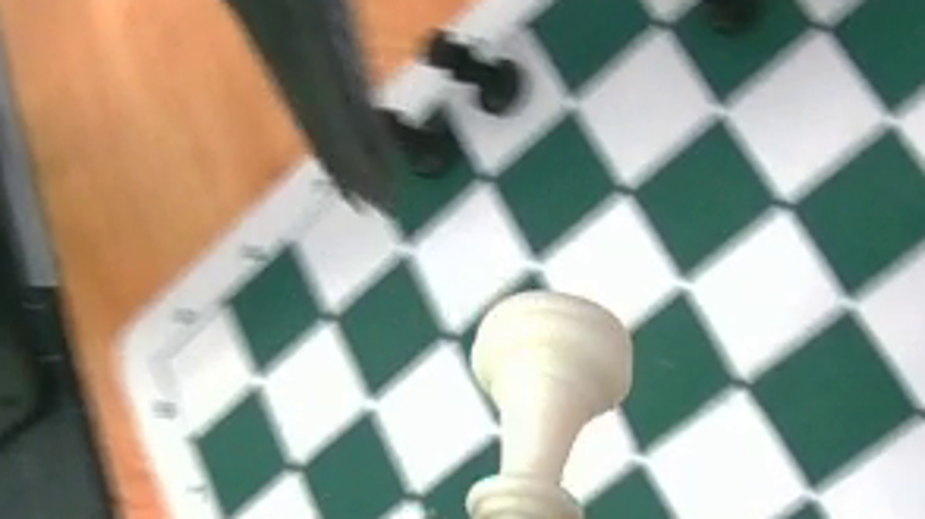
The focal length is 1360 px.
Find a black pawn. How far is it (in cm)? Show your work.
Position in the image: (486, 73)
Edges: (435, 34), (515, 100)
Apparent size = sqrt((515 - 435)^2 + (100 - 34)^2) = 104 px
Actual size: about 3.2 cm
Distance from the camera = focal length * actual size / apparent size = 1360 * 3.2 / 104 = 41.8 cm
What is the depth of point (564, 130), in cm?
42.5
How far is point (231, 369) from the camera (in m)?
0.484
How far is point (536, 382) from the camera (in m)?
0.153
